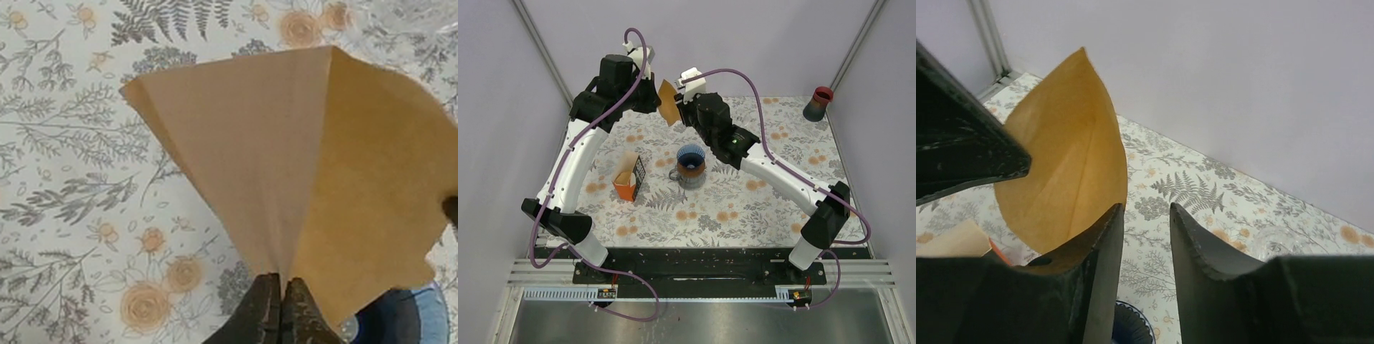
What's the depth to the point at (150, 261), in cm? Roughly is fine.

50 cm.

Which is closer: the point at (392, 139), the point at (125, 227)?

The point at (392, 139).

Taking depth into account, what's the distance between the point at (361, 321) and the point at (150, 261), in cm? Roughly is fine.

18 cm.

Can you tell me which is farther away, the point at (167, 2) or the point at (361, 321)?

The point at (167, 2).

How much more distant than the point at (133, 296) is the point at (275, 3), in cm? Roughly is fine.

8 cm.

